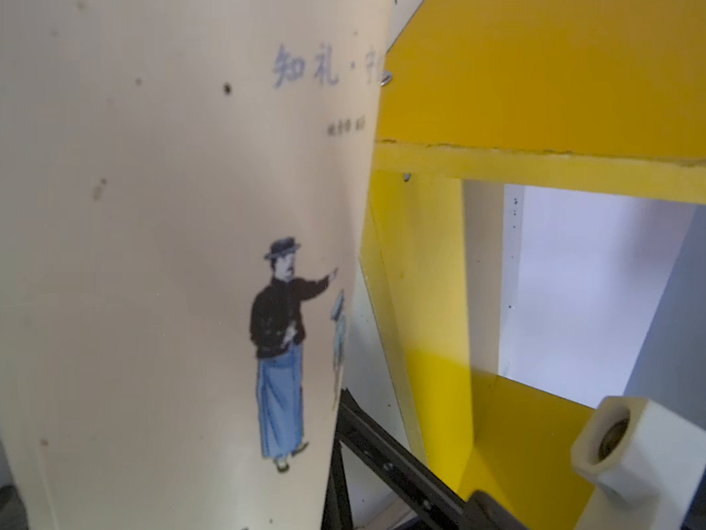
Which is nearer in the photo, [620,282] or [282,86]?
[282,86]

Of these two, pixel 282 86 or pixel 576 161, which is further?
pixel 576 161

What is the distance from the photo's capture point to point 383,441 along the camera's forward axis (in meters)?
0.19

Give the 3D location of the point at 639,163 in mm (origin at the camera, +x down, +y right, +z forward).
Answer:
(-25, 71, 136)

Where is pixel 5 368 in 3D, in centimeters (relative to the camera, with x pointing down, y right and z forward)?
(1.8, -6.4, 7.1)

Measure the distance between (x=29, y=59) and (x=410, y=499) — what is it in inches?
6.84

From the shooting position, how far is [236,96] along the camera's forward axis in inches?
2.64

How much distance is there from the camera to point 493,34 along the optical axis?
0.19 m

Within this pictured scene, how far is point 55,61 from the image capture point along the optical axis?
0.05 meters

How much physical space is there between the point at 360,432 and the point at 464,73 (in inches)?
5.38

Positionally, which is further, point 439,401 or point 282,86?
point 439,401

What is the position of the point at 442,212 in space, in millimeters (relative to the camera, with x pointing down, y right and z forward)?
(-30, 50, 292)

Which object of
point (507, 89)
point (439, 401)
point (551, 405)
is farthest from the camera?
point (551, 405)

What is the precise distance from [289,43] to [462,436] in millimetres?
505

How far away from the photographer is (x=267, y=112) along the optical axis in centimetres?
7.3

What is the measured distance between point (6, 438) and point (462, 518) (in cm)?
9.6

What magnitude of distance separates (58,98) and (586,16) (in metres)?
0.19

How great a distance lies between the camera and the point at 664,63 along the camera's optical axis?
0.16 metres

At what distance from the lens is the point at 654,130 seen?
0.14 meters

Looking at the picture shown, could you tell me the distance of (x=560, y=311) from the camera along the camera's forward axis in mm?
770

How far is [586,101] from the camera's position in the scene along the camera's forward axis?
15.4 cm

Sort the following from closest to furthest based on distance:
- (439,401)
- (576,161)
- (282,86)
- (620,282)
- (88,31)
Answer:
(88,31) → (282,86) → (576,161) → (439,401) → (620,282)

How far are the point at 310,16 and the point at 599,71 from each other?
121mm
